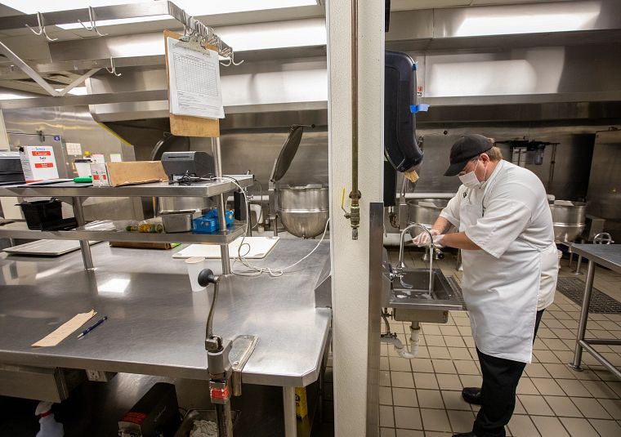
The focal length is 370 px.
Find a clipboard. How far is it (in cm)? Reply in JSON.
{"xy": [188, 120], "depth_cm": 109.4}
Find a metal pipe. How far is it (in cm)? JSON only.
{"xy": [221, 205], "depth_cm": 120.5}
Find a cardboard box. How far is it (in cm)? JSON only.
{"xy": [128, 173], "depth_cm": 113.7}
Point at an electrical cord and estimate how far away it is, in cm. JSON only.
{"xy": [259, 269], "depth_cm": 142.4}
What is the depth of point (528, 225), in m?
1.285
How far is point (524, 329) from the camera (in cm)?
127.7
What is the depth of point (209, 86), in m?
1.141
